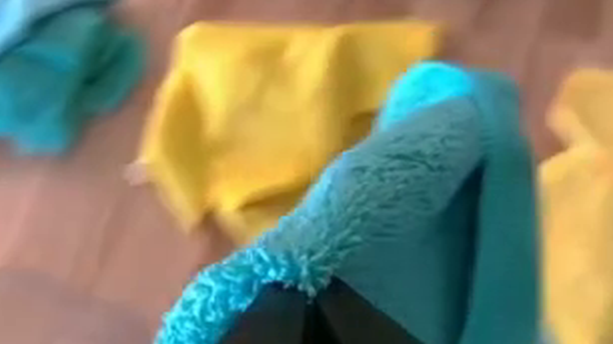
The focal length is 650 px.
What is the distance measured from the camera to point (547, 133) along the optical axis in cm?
46.0

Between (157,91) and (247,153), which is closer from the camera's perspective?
(247,153)

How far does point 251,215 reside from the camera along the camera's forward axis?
1.343 feet

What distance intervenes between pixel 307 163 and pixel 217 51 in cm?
9.6

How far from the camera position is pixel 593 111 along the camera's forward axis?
0.411 metres

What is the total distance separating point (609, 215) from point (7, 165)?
16.03 inches

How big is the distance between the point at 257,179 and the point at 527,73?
0.210m

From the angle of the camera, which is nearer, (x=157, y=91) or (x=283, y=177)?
(x=283, y=177)

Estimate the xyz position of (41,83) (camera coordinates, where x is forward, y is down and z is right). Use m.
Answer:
(0.432, -0.061, -0.182)

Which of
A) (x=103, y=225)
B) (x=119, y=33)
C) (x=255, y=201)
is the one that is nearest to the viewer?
(x=255, y=201)

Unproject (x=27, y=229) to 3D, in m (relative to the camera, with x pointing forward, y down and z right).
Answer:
(0.449, 0.041, -0.201)

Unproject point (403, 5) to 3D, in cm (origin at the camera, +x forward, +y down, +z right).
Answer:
(50.9, -12.7, 7.3)

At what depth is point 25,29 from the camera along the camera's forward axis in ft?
1.398

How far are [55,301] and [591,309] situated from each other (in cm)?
33.3

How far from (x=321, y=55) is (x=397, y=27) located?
79 millimetres

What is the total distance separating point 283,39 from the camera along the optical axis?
440 mm

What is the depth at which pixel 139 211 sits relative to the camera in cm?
45.1

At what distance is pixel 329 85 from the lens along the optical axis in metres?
0.429

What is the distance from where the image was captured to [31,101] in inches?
17.00

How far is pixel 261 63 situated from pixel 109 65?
0.422ft

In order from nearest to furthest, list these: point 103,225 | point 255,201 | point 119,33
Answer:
point 255,201, point 103,225, point 119,33

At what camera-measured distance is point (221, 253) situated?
0.435 m

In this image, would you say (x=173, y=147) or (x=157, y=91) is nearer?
(x=173, y=147)
